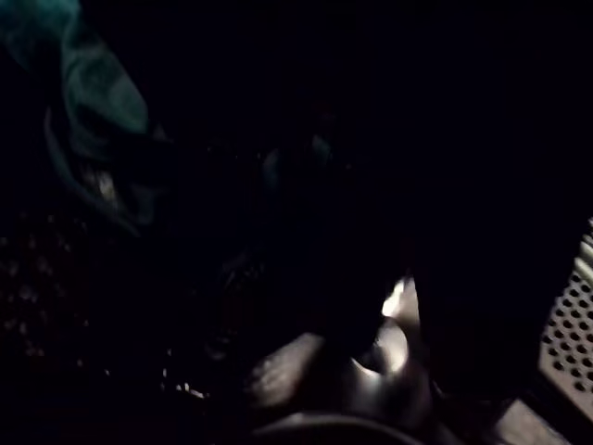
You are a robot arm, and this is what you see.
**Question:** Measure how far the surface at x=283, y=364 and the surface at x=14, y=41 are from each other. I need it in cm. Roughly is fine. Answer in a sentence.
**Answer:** In the real scene, the surface at x=283, y=364 and the surface at x=14, y=41 are separated by 21 cm, point to point.

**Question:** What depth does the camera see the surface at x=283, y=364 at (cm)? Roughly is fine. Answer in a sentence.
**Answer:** The camera sees the surface at x=283, y=364 at a depth of 17 cm.

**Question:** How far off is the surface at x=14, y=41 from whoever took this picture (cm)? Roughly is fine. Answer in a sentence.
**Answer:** The surface at x=14, y=41 appears at a camera distance of 12 cm.

